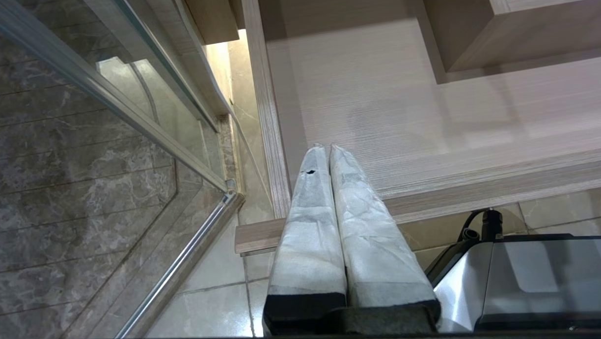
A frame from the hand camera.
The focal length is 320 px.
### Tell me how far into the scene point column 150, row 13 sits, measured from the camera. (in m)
0.339 meters

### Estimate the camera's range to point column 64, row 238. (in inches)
21.0 inches

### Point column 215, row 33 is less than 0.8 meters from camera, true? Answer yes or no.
Yes

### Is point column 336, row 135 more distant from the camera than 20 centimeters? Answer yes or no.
Yes

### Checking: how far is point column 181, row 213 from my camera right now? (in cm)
54.2 centimeters

